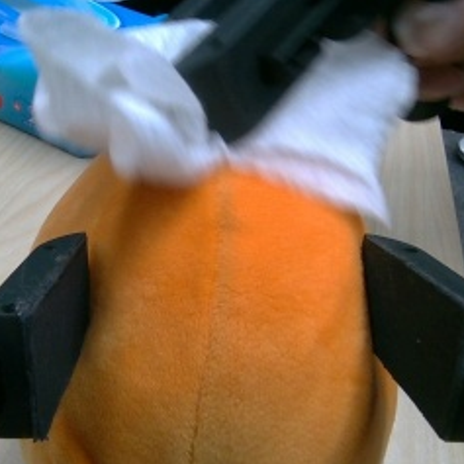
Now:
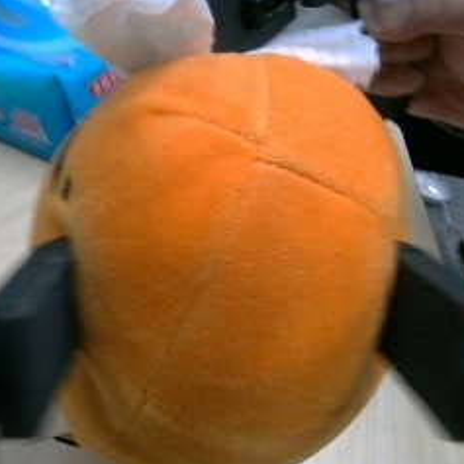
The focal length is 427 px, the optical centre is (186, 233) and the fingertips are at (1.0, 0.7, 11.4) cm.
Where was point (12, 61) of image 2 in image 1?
[28, 58]
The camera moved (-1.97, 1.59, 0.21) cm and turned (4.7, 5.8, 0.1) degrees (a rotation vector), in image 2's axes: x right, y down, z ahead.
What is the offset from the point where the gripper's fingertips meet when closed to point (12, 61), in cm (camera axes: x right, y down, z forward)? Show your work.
Same point in image 1: (28, 58)
Lens distortion: small
With the camera's turn undone = (28, 58) rotated by (-4.7, -5.8, -0.1) degrees = (-18, 91)
Disparity in x = -18 - 12 = -30 px
Pixels from centre = -18 - 186 = -204 px
Depth = (focal length * move right - pixels from centre * move ahead) / disparity = (427 * (-1.97) - (-204) * 0.21) / (-30) = (-841.19 - (-42.84)) / (-30) = -798.35 / (-30) = 26.6 cm
Right of the camera = (x - centre x) * depth / focal length = (12 - 186) * 26.6 / 427 = -10.8 cm
Down from the camera = (y - centre y) * depth / focal length = (61 - 233) * 26.6 / 427 = -10.7 cm
Offset = (right, down, depth) - fingertips = (-10.8, -10.7, 26.6) - (1.0, 0.7, 11.4) = (-11.8, -11.4, 15.2) cm
Is that point where the fingertips would close? no
